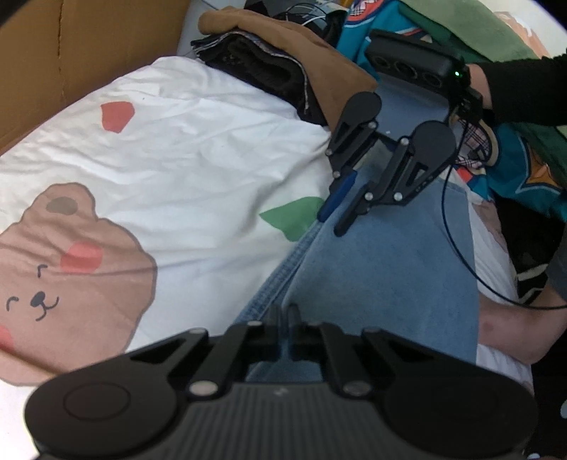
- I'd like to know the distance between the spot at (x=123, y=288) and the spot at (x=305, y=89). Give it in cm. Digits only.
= 33
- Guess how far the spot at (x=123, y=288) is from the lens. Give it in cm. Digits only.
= 16
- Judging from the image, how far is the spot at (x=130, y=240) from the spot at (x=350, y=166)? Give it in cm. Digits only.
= 20
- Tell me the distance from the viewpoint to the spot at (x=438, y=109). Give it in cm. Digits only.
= 17
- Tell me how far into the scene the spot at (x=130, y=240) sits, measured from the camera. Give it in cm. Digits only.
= 19
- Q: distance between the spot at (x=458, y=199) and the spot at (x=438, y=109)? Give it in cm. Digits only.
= 27
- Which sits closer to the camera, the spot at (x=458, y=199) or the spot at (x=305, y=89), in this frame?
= spot at (x=305, y=89)
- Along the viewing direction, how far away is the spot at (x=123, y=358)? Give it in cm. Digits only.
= 6
